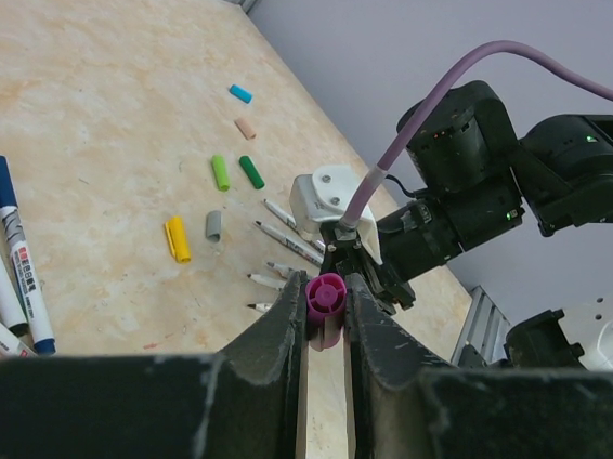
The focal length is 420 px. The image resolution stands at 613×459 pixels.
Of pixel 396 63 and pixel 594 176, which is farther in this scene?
pixel 396 63

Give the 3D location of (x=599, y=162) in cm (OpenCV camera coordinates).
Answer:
(19.8, -4.5, 27.4)

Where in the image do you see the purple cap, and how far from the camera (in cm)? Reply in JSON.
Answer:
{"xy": [324, 297], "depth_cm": 12.0}

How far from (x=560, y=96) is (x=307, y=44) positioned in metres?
0.46

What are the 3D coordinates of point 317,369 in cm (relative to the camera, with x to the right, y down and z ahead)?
(1.1, 12.7, 38.3)

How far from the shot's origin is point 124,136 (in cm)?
39.2

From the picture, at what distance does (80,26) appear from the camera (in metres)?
0.45

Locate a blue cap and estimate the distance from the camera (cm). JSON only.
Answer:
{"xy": [239, 93], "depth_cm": 58.5}

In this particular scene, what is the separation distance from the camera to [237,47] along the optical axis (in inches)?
27.17

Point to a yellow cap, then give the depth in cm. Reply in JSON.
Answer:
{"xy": [177, 238], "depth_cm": 35.2}

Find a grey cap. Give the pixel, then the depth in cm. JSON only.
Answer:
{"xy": [213, 224], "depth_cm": 39.1}

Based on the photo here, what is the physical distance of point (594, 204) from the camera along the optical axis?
0.917 ft

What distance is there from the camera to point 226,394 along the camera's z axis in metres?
0.04

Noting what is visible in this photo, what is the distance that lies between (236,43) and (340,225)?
546 millimetres

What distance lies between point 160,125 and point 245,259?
167 millimetres

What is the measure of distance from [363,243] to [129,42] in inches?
15.15

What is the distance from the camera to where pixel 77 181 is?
33.0 centimetres

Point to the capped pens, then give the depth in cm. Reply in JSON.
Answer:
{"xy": [17, 256], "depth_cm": 25.8}

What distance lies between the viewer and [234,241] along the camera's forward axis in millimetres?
408

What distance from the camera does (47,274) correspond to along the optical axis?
273mm

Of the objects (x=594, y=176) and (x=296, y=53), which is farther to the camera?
(x=296, y=53)
